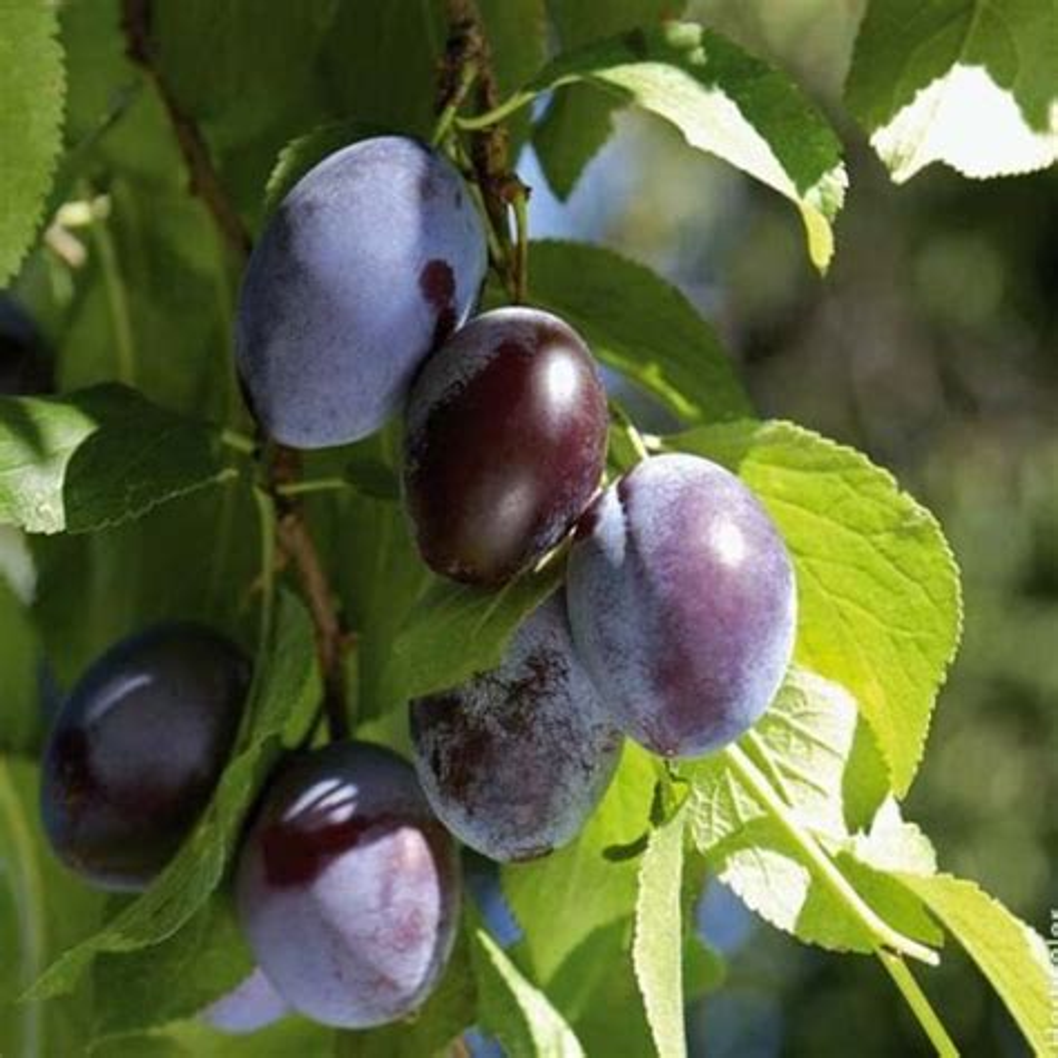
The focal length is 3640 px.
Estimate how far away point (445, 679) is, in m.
0.511
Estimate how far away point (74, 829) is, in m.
0.584
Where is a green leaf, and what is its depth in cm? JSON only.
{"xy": [224, 813], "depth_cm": 55.2}
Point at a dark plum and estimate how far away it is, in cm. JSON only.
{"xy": [356, 289], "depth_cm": 51.6}
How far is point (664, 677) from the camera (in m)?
0.501
